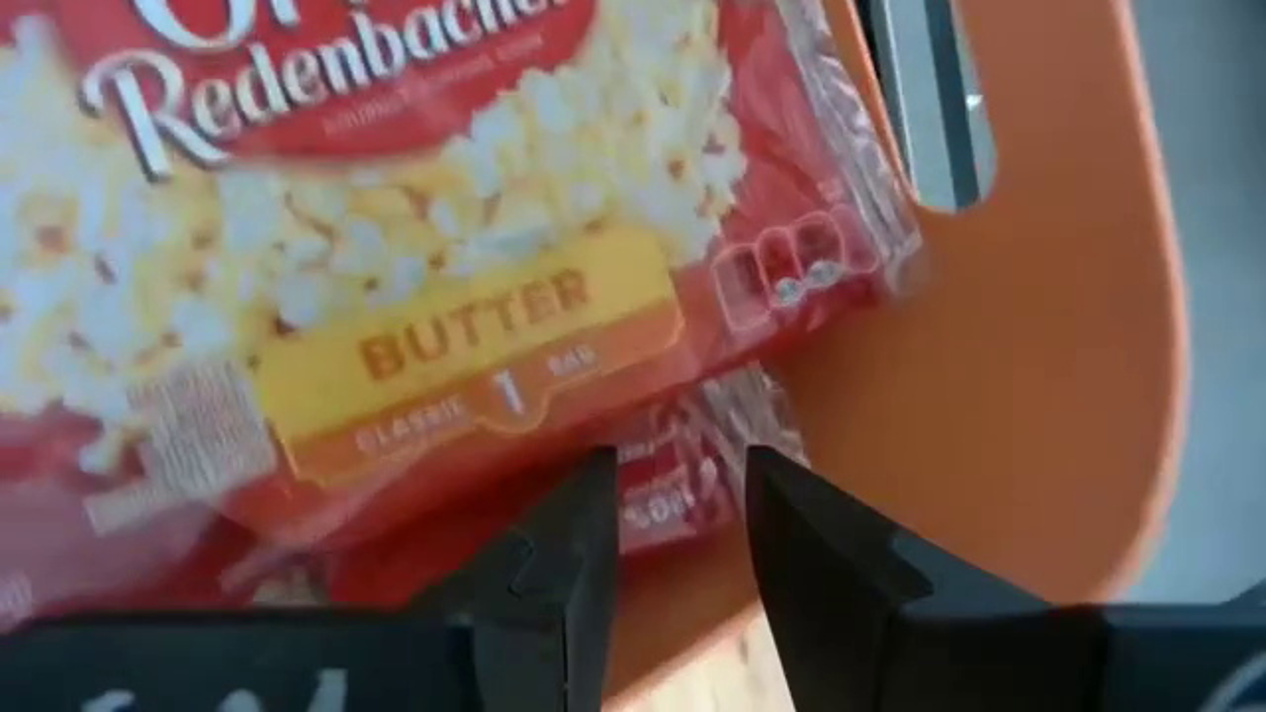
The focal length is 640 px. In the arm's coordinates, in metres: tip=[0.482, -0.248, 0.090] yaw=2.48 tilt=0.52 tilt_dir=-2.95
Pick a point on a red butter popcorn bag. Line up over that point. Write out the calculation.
Red butter popcorn bag: at (457, 238)
Spot straight below the gripper: (686, 465)
Error right in the picture ≈ -0.040 m
Error up in the picture ≈ 0.036 m
Picture right, in the arm's axes = (cos(yaw), sin(yaw)) = (cos(2.48), sin(2.48)) = (-0.789, 0.614)
Picture up, in the arm's axes = (-sin(yaw), cos(yaw)) = (-0.614, -0.789)
Move = error right × picture right + error up × picture up = -0.040 × (-0.789, 0.614) + 0.036 × (-0.614, -0.789) = (0.009, -0.053) m
Target = tip + move = (0.482, -0.248) + (0.009, -0.053) = (0.491, -0.301) m
Distance to move = √(0.009² + (-0.053)²) = 0.054 m
Lined up before moving (within 0.02 m)? 0.054 ≥ 0.02, so no
